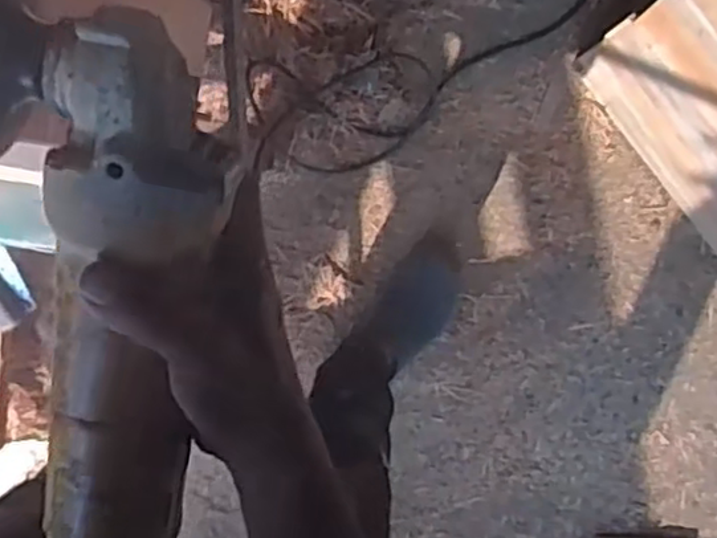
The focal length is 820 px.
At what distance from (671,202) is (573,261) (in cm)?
17.8

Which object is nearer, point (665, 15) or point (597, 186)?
point (665, 15)

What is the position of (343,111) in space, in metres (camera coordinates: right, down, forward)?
(-0.019, -0.232, 1.213)

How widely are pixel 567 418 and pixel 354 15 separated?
688 millimetres

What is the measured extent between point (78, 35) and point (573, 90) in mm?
1025

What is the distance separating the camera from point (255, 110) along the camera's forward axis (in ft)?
3.809

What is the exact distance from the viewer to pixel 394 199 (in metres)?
1.245

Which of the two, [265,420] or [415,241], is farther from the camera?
[415,241]

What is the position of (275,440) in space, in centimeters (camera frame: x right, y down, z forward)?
(-3.6, 7.6, 37.6)

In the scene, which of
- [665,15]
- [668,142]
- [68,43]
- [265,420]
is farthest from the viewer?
[668,142]

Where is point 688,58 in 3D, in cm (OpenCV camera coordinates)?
(41.5, -26.4, 98.4)

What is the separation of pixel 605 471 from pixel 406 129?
616 millimetres

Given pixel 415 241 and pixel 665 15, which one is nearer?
pixel 665 15

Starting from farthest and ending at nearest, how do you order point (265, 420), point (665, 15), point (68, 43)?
point (665, 15) → point (265, 420) → point (68, 43)

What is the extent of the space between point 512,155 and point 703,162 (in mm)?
282

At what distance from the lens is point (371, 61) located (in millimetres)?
1195

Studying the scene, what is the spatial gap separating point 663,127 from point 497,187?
0.262 metres

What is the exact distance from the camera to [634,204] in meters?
1.233

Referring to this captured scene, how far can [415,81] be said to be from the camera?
1.213m

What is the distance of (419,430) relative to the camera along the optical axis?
4.186 feet

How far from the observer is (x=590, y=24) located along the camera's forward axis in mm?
1203

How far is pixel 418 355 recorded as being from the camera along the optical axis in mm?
1267

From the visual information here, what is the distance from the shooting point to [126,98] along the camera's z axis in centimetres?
32.3
